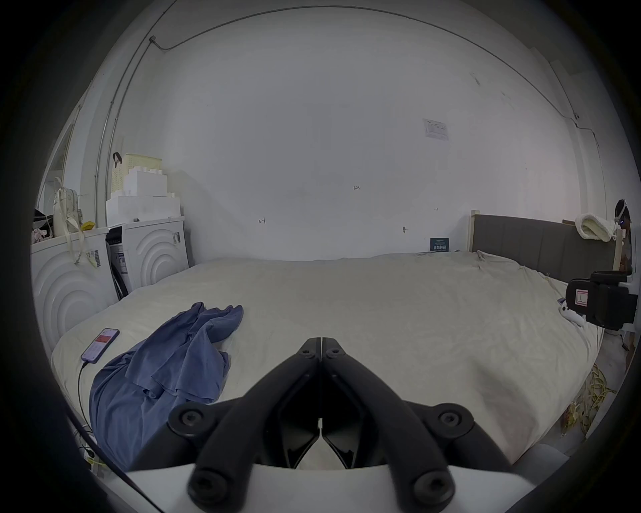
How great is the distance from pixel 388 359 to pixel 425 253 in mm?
1038

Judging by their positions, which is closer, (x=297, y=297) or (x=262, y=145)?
(x=297, y=297)

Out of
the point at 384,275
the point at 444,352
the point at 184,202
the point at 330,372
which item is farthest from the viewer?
the point at 184,202

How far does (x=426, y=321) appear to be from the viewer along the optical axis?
440 millimetres

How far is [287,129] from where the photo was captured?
3.597 feet

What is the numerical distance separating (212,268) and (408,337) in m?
1.02

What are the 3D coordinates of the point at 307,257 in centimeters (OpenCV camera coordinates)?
(-8.9, 0.3, 128.1)

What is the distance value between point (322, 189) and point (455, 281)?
0.94 meters

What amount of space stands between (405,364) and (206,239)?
1.45m

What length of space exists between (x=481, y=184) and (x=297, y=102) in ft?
5.19

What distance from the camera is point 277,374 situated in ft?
0.23

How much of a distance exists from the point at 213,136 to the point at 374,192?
4.159 ft

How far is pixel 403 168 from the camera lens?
1143 mm

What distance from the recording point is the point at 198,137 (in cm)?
109.0

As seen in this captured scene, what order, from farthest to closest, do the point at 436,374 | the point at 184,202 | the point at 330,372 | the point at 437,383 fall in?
the point at 184,202 → the point at 436,374 → the point at 437,383 → the point at 330,372

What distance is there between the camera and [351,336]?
413mm

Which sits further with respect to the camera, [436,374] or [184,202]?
[184,202]

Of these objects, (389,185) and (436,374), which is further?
(389,185)

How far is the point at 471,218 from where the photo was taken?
113.6cm

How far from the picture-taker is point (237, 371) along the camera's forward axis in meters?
0.30

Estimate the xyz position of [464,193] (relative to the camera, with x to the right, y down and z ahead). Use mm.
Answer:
(1132, -499, 1157)

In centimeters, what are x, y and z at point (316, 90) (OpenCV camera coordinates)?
(-3.5, -120.7, 101.9)

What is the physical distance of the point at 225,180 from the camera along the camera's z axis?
117.5cm
